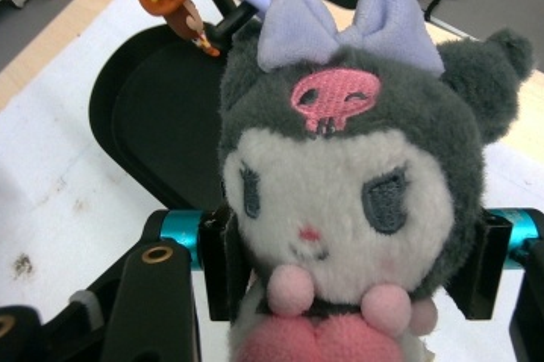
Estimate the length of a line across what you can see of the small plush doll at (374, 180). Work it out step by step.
Actual span ≈ 4.5 cm
Edge pixels: (225, 180), (482, 180)
Apparent span = 482 − 225 = 257 px
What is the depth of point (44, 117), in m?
0.359
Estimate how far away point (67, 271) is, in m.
0.295
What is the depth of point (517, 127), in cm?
26.7
